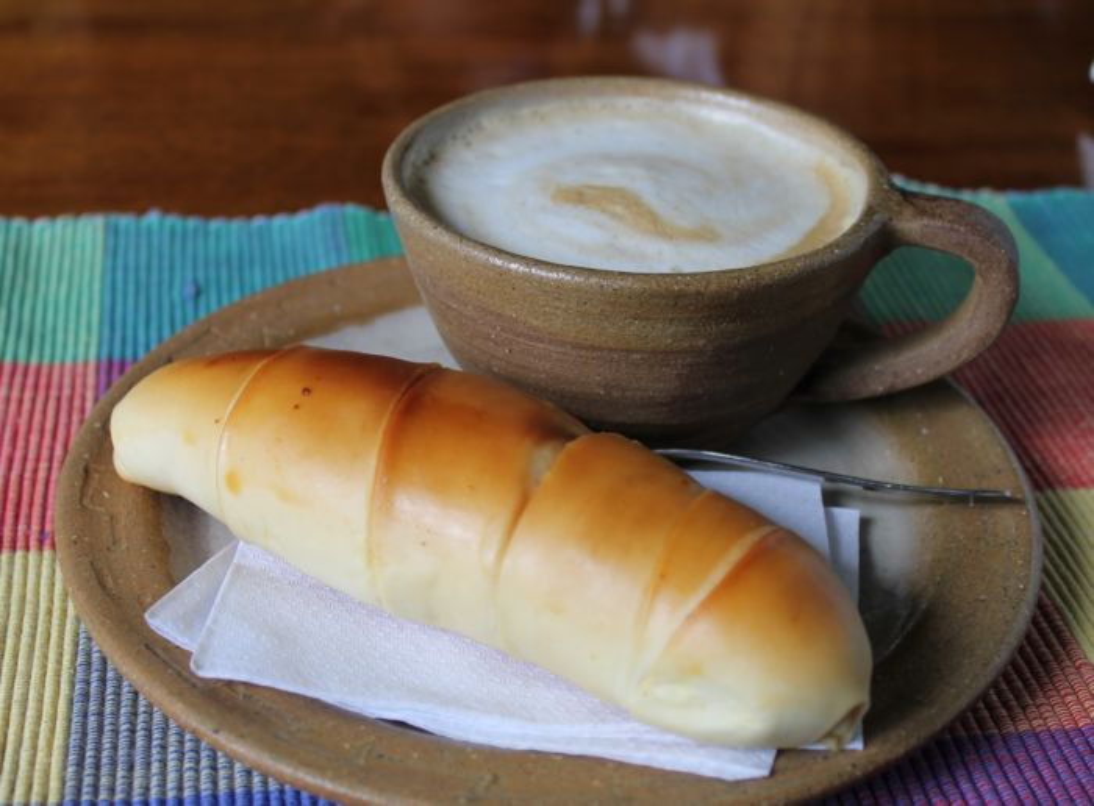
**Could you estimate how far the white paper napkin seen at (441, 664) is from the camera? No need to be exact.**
0.39 metres

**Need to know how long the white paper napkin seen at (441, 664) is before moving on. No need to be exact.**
0.14 metres

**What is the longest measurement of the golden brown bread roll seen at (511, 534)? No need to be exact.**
0.15 metres

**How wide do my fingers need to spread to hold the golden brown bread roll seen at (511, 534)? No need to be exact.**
0.05 metres

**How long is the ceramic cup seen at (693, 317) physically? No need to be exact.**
0.13 metres

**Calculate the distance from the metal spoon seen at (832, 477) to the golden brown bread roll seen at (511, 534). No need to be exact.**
0.10 metres

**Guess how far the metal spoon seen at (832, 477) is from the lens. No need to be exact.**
0.45 metres

